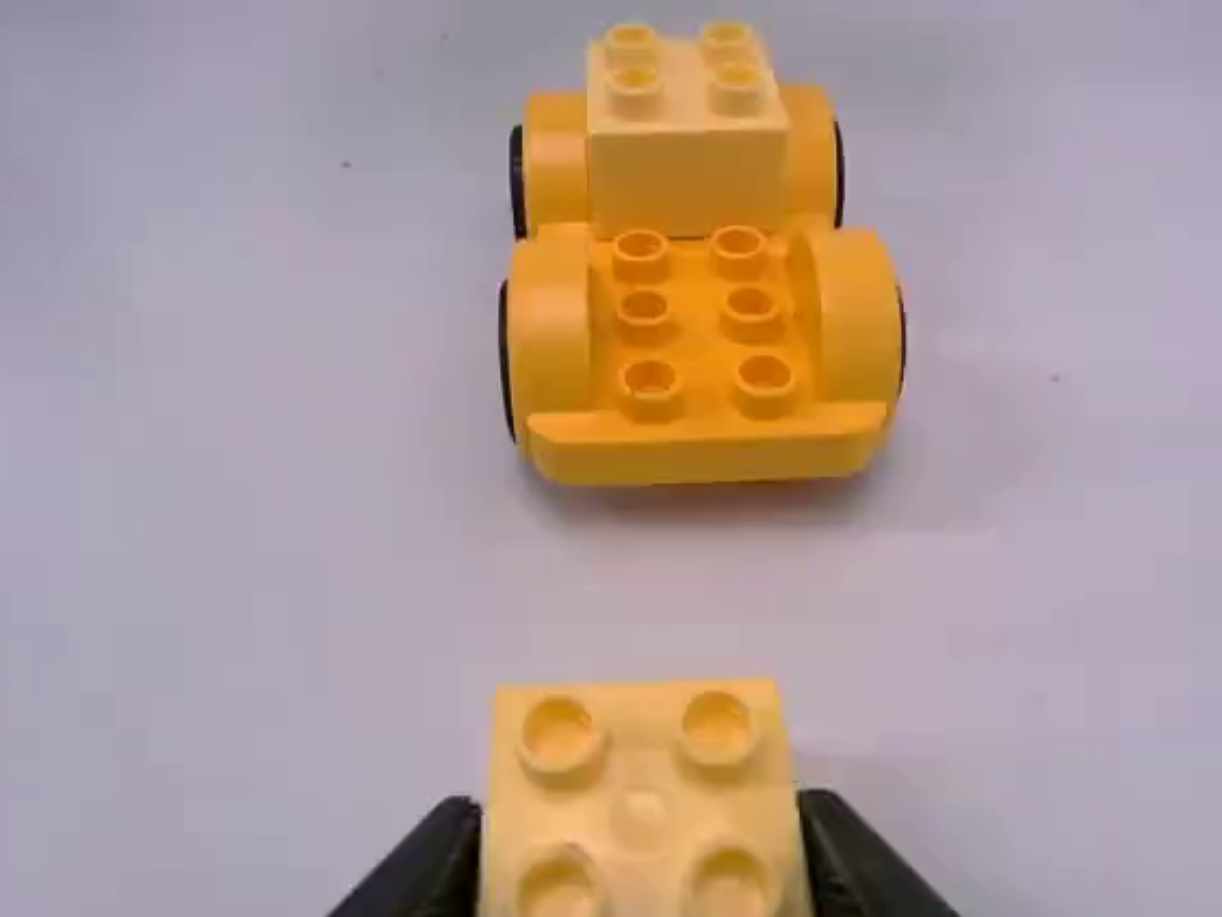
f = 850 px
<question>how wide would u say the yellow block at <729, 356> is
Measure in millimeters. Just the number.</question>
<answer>55</answer>
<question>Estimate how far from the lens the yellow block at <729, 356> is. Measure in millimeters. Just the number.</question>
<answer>126</answer>
